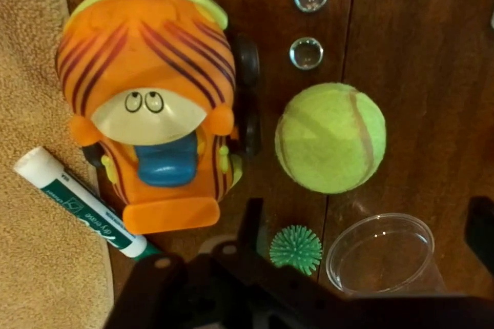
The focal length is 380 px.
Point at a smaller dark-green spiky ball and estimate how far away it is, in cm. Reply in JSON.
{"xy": [296, 248], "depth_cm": 26.7}
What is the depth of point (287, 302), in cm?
8.5
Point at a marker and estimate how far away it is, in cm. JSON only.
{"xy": [87, 206], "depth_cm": 22.6}
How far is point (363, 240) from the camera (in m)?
0.30
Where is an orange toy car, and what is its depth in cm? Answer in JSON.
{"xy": [154, 86], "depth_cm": 15.8}
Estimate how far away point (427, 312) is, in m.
0.09
